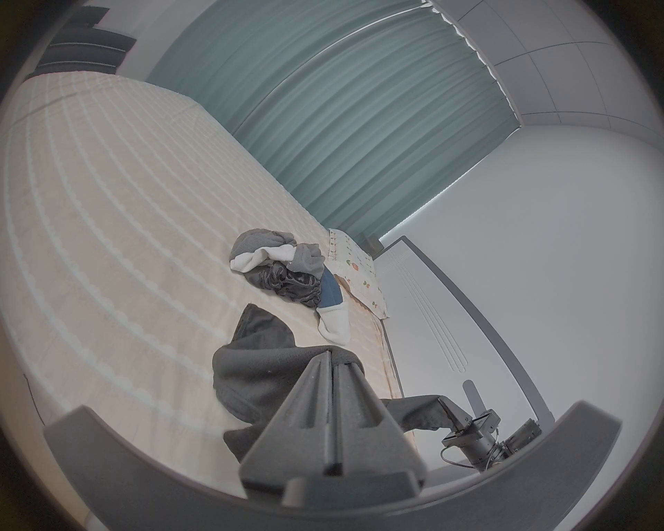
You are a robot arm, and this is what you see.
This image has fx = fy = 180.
So how far away from us is pixel (335,146) in this picture?
(A) 138 cm
(B) 231 cm
Answer: (A)
Could you tell me how far apart pixel (423,311) and pixel (278,142) really are?
(A) 328 cm
(B) 637 cm
(C) 1238 cm
(D) 169 cm
Answer: (D)
I'd like the distance from the camera to pixel (477,185).
(A) 115 cm
(B) 46 cm
(C) 72 cm
(D) 182 cm
Answer: (A)
Between pixel (455,300) and pixel (248,269), which is nearer the lens?
(A) pixel (248,269)
(B) pixel (455,300)
Answer: (A)
Of pixel (271,229) and pixel (423,311), which sits deeper in the scene?
(A) pixel (423,311)
(B) pixel (271,229)
Answer: (A)
Where along the depth axis is pixel (278,142), counting from the camera?
(A) 290 cm
(B) 136 cm
(C) 64 cm
(D) 618 cm
Answer: (B)
